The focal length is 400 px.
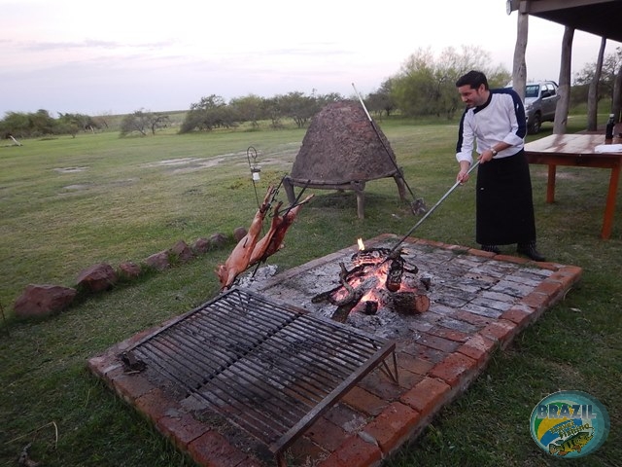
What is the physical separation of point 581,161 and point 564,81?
785cm

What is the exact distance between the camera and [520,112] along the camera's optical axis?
3502 millimetres

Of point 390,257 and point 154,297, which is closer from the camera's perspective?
point 390,257

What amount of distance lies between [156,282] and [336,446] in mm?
2910

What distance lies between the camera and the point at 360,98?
4496mm

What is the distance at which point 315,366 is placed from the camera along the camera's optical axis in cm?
218

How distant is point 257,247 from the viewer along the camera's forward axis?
3098 millimetres

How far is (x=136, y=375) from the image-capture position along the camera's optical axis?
8.19 feet

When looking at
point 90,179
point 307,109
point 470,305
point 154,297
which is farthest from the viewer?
point 307,109

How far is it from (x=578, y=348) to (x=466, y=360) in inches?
32.7

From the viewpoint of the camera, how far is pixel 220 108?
115 feet

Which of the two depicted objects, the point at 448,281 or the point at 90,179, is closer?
the point at 448,281

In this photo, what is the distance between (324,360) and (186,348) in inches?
35.4

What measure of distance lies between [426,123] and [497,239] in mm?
24465

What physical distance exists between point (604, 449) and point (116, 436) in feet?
8.02

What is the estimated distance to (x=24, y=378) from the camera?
2748 mm

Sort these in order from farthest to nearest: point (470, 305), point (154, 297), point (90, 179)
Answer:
point (90, 179)
point (154, 297)
point (470, 305)

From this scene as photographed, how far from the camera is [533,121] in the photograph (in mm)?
13555

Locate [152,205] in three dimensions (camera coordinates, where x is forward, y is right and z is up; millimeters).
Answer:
(8375, -3321, 579)

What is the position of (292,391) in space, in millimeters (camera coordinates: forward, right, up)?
(2168, -103, -855)

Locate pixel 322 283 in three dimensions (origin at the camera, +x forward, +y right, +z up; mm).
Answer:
(3555, 99, -444)

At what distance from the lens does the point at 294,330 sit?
2.52 metres

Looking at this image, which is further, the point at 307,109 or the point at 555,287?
the point at 307,109
